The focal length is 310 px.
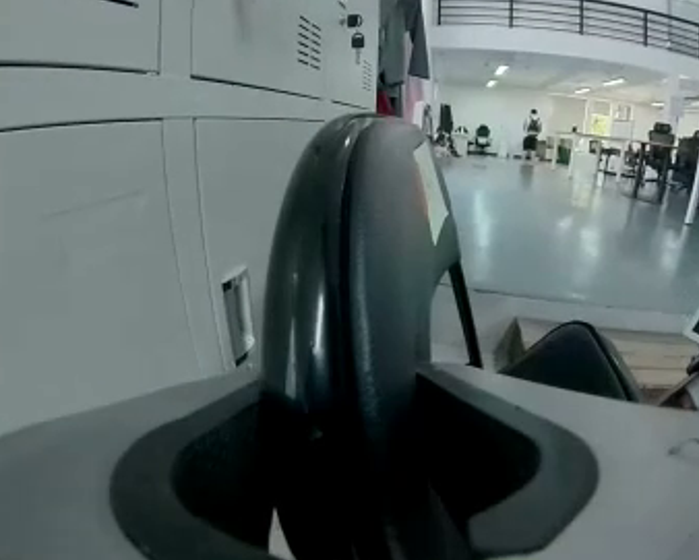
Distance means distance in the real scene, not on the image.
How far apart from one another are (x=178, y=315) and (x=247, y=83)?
0.207 metres

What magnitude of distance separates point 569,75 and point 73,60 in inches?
298.67

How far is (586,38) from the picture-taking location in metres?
4.283

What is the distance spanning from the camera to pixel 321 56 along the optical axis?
0.354 meters

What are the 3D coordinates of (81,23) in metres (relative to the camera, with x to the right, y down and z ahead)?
(-0.139, -0.123, 0.095)

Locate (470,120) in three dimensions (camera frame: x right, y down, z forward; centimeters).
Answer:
(258.8, -327.8, 575.2)

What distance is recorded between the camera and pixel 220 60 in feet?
0.647

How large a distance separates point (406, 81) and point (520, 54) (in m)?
5.857

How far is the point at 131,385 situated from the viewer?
0.192m

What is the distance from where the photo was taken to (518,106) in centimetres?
523.8

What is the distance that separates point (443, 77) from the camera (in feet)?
18.139

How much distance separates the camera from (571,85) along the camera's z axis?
4.716m

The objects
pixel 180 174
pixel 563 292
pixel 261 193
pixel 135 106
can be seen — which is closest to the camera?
pixel 135 106

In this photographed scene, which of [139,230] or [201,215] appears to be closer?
[139,230]

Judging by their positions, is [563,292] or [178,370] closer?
[178,370]

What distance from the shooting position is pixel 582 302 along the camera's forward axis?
1184 millimetres

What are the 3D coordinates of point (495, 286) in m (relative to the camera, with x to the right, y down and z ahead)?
(0.645, 0.042, 1.330)

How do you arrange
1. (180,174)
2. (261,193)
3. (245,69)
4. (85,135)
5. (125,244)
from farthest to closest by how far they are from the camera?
(261,193) > (245,69) > (180,174) > (125,244) > (85,135)

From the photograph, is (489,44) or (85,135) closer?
(85,135)

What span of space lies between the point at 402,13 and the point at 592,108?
20.234 feet

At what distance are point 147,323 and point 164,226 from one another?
0.227 feet

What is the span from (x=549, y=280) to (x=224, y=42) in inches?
63.09

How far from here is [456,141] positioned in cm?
565.1
